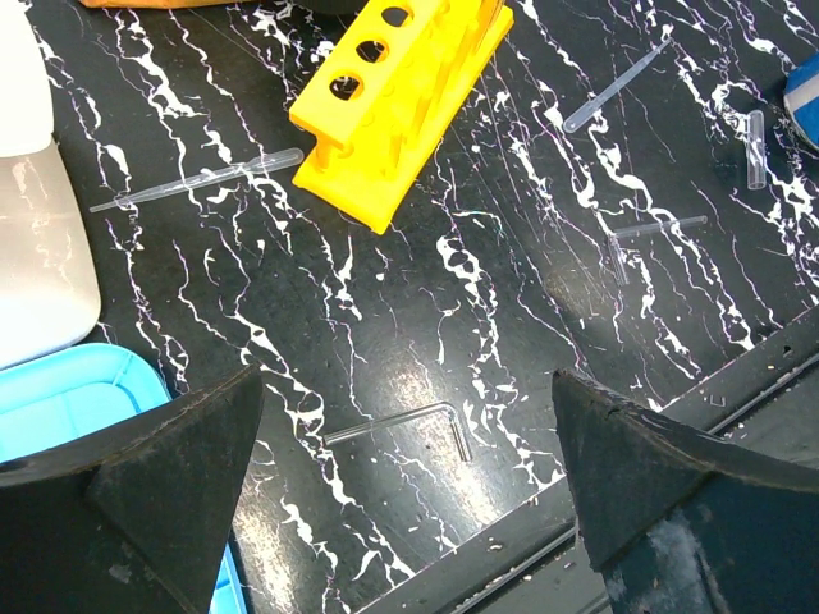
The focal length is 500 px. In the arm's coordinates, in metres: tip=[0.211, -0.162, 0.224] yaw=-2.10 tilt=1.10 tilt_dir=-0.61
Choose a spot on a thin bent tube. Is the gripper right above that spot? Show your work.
Thin bent tube: pixel (655, 228)
Where the gripper would land: (359, 405)
Gap right in the picture ≈ 0.247 m
Gap up in the picture ≈ 0.150 m
Picture right, in the arm's axes = (cos(yaw), sin(yaw)) = (cos(-2.10), sin(-2.10)) = (-0.505, -0.863)
Picture up, in the arm's axes = (-sin(yaw), cos(yaw)) = (0.863, -0.505)
Move = gap right · picture right + gap up · picture up = 0.247 · (-0.505, -0.863) + 0.150 · (0.863, -0.505) = (0.005, -0.289) m
Goal = tip + move = (0.211, -0.162) + (0.005, -0.289) = (0.216, -0.451) m
Length of the move = √(0.005² + (-0.289)²) = 0.289 m
Lined up (within 0.02 m)? 0.289 ≥ 0.02, so no
